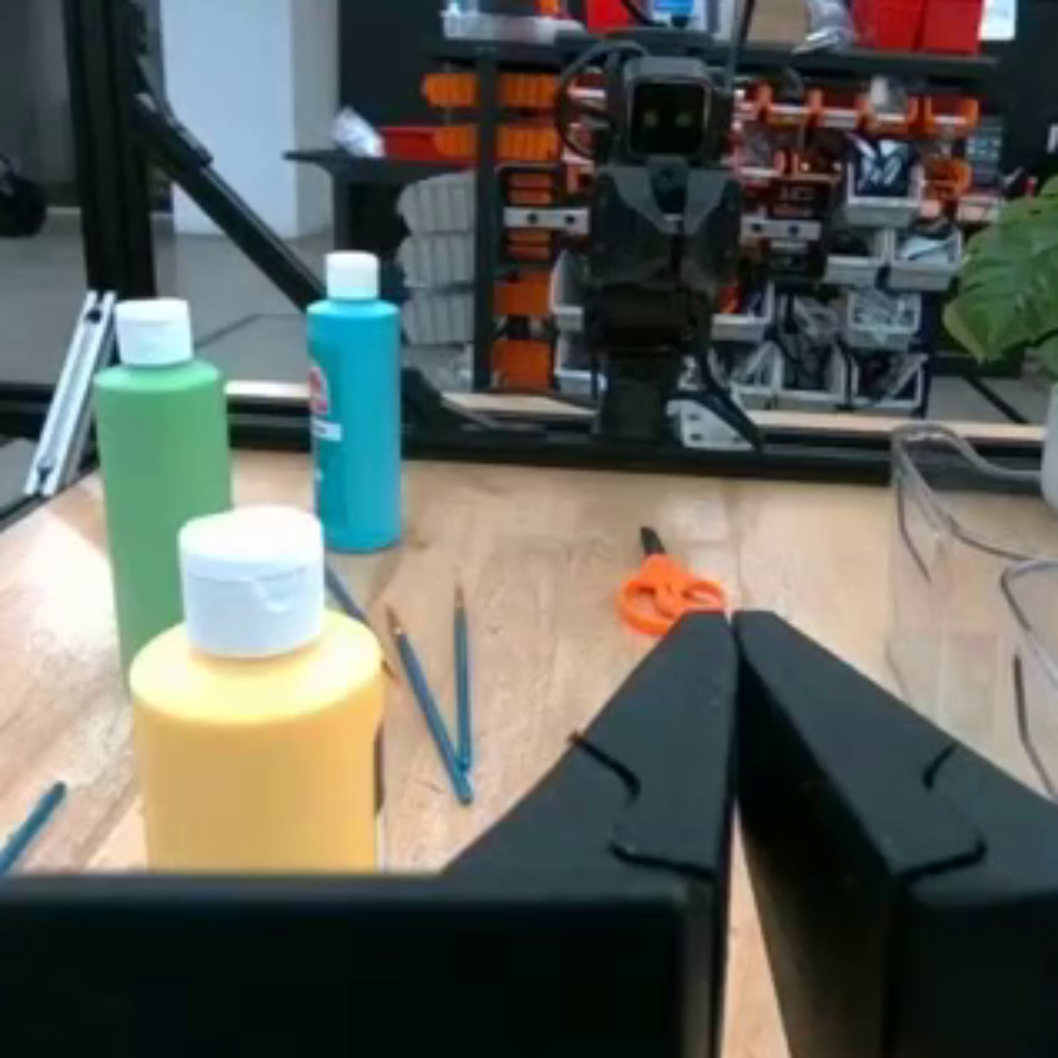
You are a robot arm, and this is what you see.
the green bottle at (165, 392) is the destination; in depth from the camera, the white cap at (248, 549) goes farther
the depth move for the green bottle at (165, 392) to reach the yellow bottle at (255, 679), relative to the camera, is closer
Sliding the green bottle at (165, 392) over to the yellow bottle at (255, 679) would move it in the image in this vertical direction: down.
